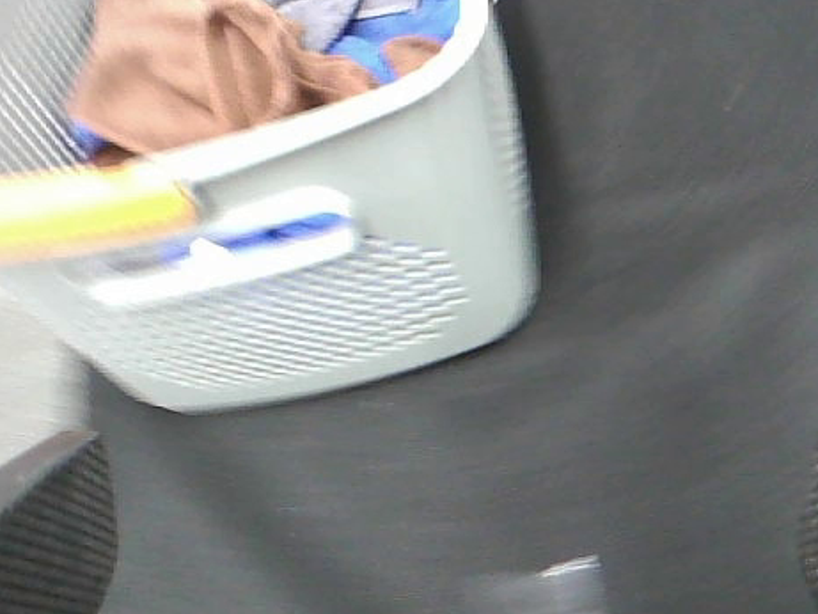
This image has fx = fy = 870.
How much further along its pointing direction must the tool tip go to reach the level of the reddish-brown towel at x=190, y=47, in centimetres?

Close to 39.1 centimetres.

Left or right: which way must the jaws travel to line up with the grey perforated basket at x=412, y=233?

left

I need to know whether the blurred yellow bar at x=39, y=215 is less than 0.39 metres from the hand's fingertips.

Yes

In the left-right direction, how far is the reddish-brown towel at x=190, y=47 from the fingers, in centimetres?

That's 14.2 centimetres left.

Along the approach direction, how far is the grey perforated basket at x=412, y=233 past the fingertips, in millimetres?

240 millimetres.

